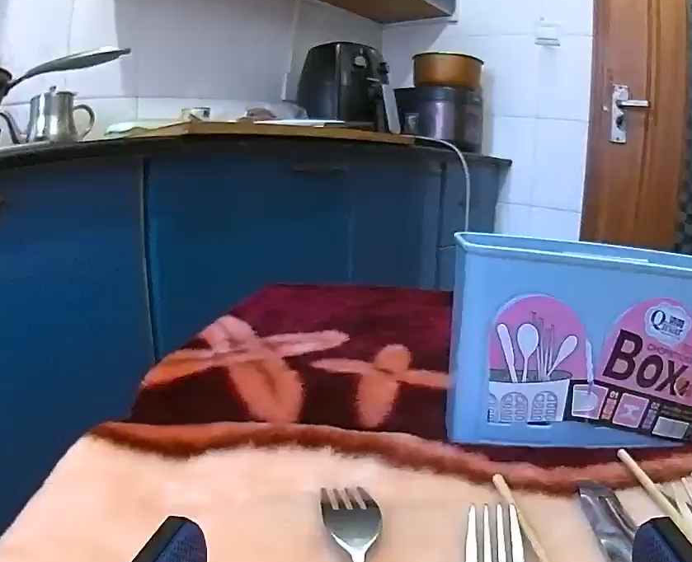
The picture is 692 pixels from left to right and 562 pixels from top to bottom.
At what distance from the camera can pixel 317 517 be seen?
7.61 inches

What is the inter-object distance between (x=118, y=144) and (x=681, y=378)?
2.141 feet

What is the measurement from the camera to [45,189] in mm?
555

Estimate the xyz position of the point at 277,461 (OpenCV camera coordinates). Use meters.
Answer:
(-0.035, 0.085, 0.233)

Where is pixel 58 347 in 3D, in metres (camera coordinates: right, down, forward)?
(-0.386, 0.069, 0.598)

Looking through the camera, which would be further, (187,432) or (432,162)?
(432,162)

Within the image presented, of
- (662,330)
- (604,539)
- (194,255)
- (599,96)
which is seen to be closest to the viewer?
(604,539)

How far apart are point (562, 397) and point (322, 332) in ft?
0.736

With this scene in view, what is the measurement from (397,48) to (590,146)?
0.816 m

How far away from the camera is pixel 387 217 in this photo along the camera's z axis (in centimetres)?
114.5

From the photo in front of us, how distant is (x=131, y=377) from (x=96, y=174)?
0.960 feet

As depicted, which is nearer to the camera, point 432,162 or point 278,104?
point 432,162

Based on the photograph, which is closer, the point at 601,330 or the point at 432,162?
the point at 601,330

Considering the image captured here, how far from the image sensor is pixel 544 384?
24.1 cm

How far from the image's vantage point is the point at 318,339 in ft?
1.319

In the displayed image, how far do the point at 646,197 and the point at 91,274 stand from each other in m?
1.356

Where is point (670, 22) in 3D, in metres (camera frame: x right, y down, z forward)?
(0.873, -0.804, 1.117)

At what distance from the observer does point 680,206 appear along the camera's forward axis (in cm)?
121.2

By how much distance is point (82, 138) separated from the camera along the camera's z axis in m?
0.977

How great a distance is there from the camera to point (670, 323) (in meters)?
0.225

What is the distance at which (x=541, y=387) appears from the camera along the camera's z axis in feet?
0.794

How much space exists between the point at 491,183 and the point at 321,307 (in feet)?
4.010

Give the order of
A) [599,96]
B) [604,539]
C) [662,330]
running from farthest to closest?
[599,96], [662,330], [604,539]
